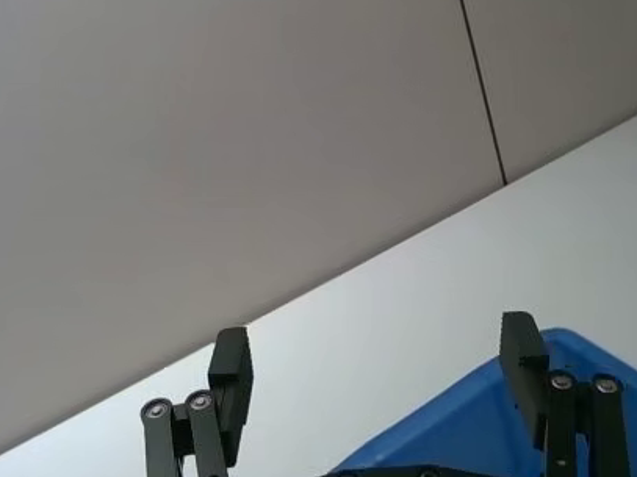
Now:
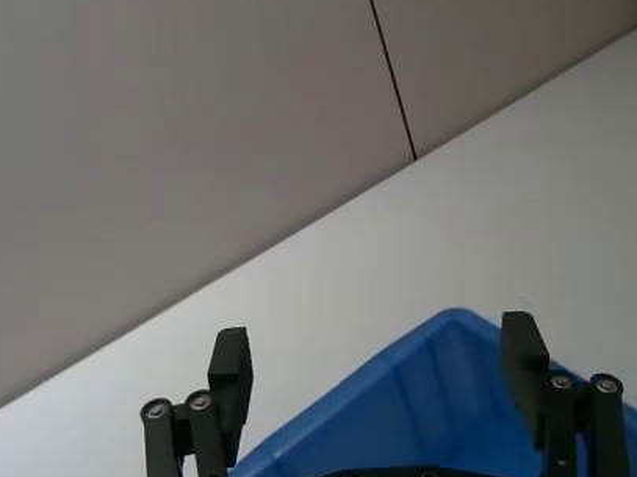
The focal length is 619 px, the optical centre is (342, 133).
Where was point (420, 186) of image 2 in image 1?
[510, 211]
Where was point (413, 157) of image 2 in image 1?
[504, 181]
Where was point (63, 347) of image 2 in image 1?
[158, 348]
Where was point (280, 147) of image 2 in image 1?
[372, 165]
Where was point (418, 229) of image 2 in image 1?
[509, 253]
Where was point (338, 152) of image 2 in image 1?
[429, 173]
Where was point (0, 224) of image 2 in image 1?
[110, 224]
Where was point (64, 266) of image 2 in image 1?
[164, 269]
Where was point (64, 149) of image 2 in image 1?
[171, 156]
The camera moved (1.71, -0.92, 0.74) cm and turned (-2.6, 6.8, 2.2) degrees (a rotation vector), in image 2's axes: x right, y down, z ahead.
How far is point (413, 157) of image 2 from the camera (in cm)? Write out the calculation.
Match in image 1: (504, 181)
Lens distortion: small
With the camera's turn undone = (504, 181) rotated by (2.6, -6.8, -2.2) degrees = (428, 147)
Parallax in x = 428 - 413 = 15 px
Pixels from centre = 428 - 342 = 86 px
Depth = (focal length * move right - pixels from centre * move ahead) / parallax = (619 * 1.71 - 86 * 0.74) / 15 = (1058.49 - 63.64) / 15 = 994.85 / 15 = 66.3 cm
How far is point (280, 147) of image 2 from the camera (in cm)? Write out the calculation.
Match in image 1: (372, 165)
Lens distortion: small
With the camera's turn undone = (372, 165) rotated by (2.6, -6.8, -2.2) degrees = (299, 137)
Parallax in x = 299 - 280 = 19 px
Pixels from centre = 299 - 342 = -43 px
Depth = (focal length * move right - pixels from centre * move ahead) / parallax = (619 * 1.71 - (-43) * 0.74) / 19 = (1058.49 - (-31.82)) / 19 = 1090.31 / 19 = 57.4 cm
